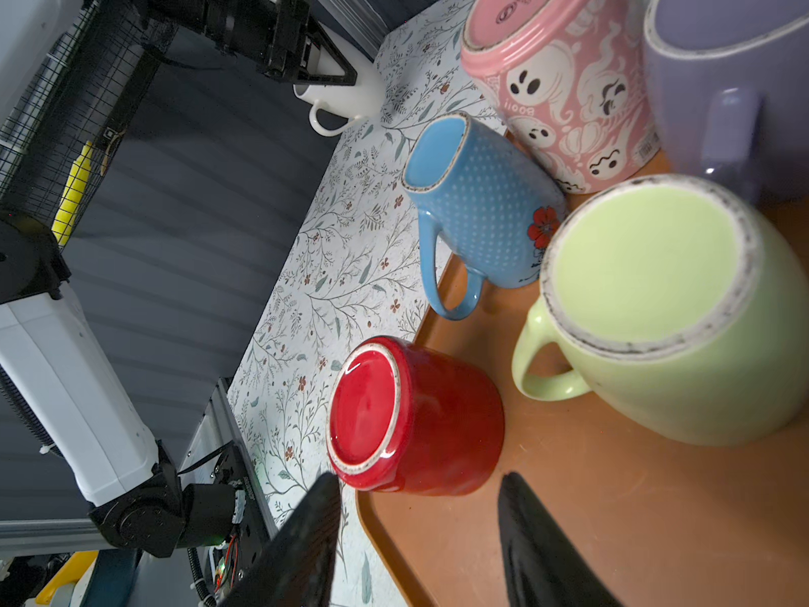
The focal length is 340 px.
If a tool sweeps the purple mug at 779,83 rightward in the camera image, does the purple mug at 779,83 get closer to the light blue dotted mug at 489,201?
A: no
B: yes
Answer:
A: no
Which direction, right or left, would the purple mug at 779,83 travel in this view if relocated farther from the gripper on the same side?
A: right
B: left
Answer:
A: right
If the image were cropped to keep only x < width / 2, would the pink ghost-print mug at 550,55 be cut out?
A: no
B: yes
Answer:
B: yes
With one ping from a sonar on the camera, would it pick up the echo off the light blue dotted mug at 489,201 after the one off the purple mug at 779,83?
A: yes
B: no
Answer:
A: yes
